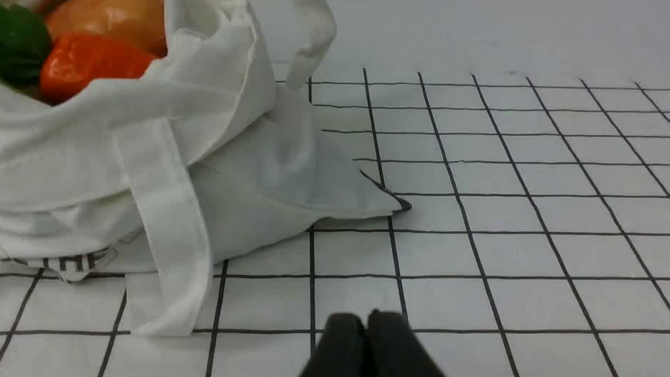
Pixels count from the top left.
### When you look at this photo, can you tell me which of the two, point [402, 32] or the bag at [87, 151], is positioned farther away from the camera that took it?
point [402, 32]

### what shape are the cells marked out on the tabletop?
four-sided, like squares

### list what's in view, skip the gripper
cloth bag, red, orange and green items inside it, gridded tabletop

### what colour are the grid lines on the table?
black

